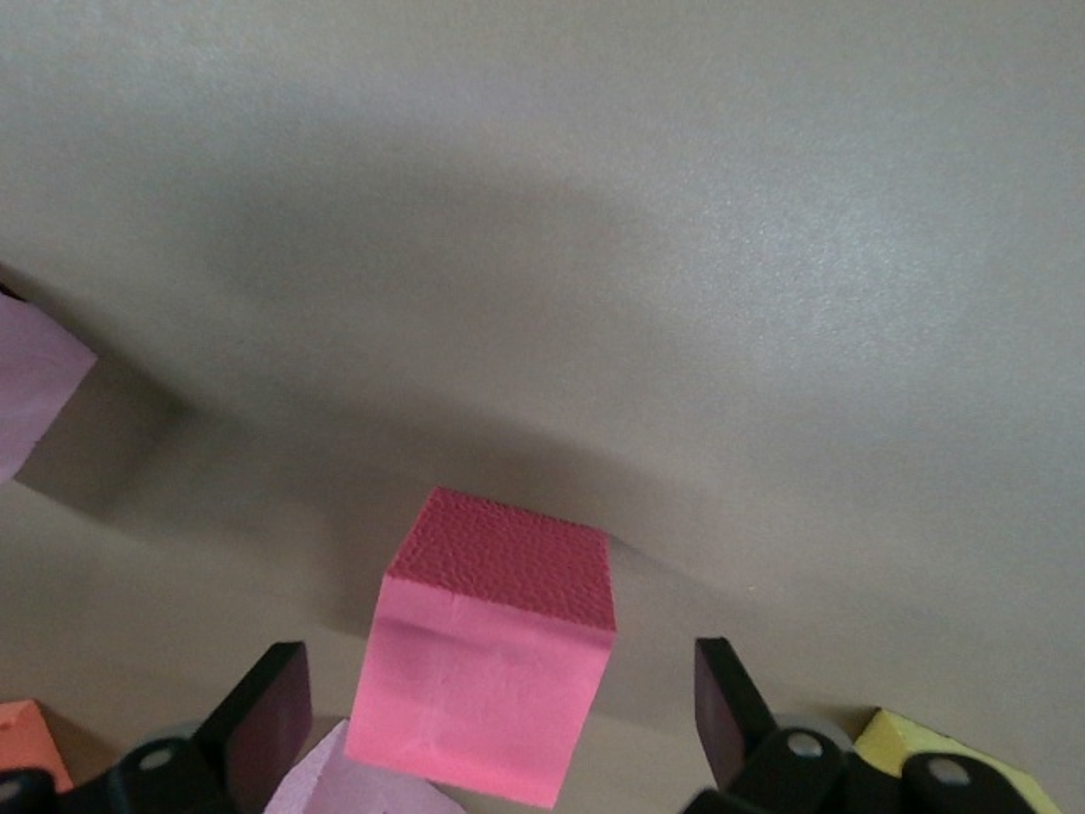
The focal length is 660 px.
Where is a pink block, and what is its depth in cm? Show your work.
Position in the image: (492, 636)
Edge pixels: (375, 618), (601, 677)
Size in pixels = sqrt((601 - 375)^2 + (677 - 618)^2) = 234 px
Real size: about 5.8 cm
Distance = focal length * real size / size in pixels = 660 * 5.8 / 234 = 16.4 cm
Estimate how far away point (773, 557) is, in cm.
21.7
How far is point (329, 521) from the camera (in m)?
0.222
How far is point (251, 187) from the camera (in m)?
0.194
